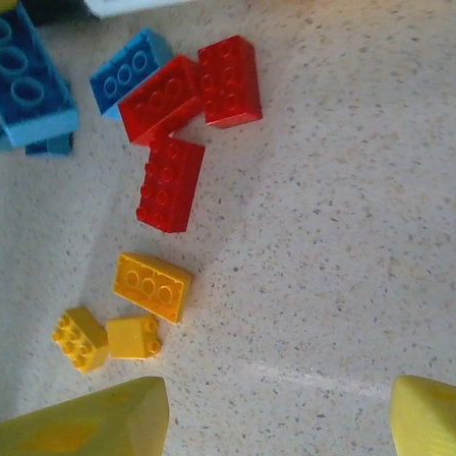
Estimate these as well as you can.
Pushing it away from the image centre, which direction does the studded yellow brick located at 81,338 go: left or right? Answer: left
Gripper's trailing side when heading for the studded yellow brick located at 81,338, camera view: right or left? Answer: right
